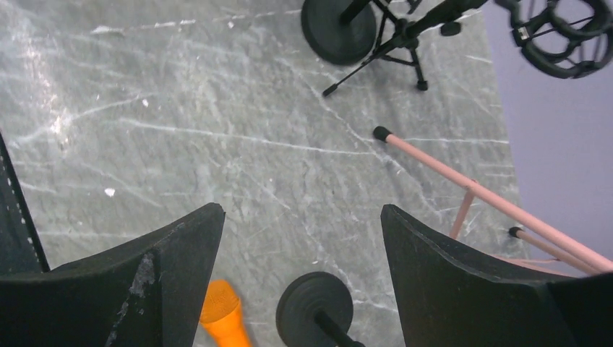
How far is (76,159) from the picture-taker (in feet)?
1.087

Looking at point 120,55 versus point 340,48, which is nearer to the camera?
point 120,55

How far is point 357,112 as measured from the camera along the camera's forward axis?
0.460m

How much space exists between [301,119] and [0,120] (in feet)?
1.043

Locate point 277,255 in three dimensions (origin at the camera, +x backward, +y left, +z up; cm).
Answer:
(-41.2, 4.5, -11.0)

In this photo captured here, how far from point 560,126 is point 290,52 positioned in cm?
44.7

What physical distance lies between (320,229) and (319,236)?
0.033ft

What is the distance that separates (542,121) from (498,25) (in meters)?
0.182

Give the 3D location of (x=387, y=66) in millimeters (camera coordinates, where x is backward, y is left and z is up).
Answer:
(-482, -116, 162)

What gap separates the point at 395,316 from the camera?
18.90 inches

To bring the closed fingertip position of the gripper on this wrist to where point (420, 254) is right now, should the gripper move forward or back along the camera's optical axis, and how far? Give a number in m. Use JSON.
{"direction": "back", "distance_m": 0.054}

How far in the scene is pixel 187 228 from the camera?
0.111m

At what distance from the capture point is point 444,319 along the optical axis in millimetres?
78

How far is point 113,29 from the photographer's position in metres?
0.345

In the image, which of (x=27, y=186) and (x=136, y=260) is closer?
(x=136, y=260)

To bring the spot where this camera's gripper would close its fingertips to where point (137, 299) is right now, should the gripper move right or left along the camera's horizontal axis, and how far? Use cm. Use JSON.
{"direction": "left", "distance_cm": 3.9}

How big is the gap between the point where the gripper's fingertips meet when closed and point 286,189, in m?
0.271

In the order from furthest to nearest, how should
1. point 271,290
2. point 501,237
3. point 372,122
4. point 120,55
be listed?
point 501,237, point 372,122, point 271,290, point 120,55

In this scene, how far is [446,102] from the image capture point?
52.4cm

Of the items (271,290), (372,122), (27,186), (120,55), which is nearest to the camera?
(27,186)

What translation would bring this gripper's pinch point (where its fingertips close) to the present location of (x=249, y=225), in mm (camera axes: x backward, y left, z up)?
(-249, 75, -50)

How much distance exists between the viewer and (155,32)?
0.361 metres

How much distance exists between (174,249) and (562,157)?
0.616 m

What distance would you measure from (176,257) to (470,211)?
0.545 metres

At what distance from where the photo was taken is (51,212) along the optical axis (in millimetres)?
322

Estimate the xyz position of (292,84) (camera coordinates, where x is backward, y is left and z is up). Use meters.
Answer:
(-0.423, 0.027, 0.118)

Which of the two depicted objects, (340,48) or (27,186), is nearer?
(27,186)
